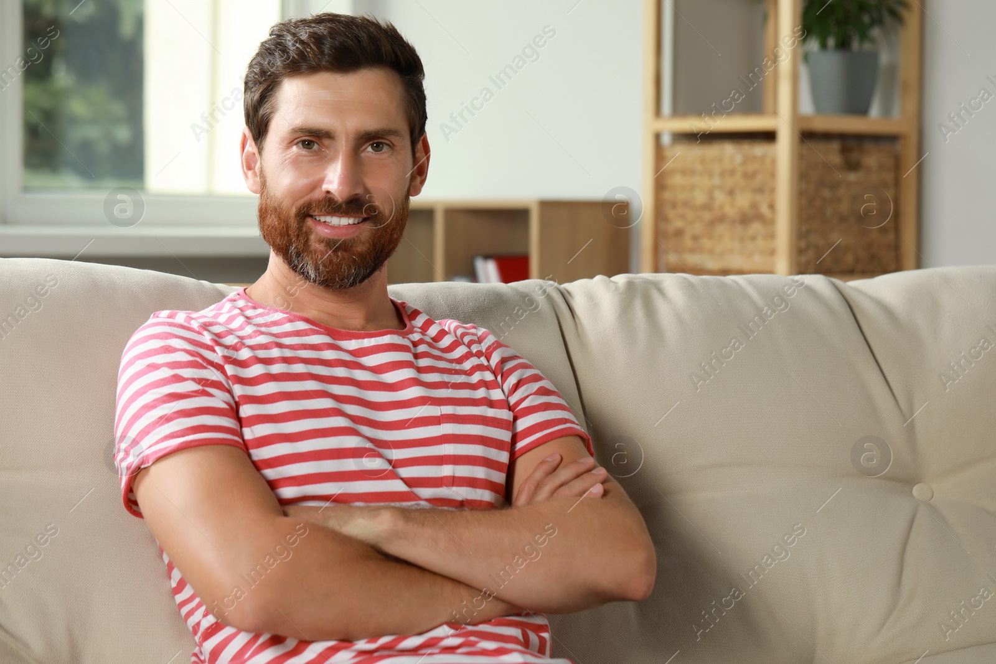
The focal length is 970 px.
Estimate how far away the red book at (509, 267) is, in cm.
309.2
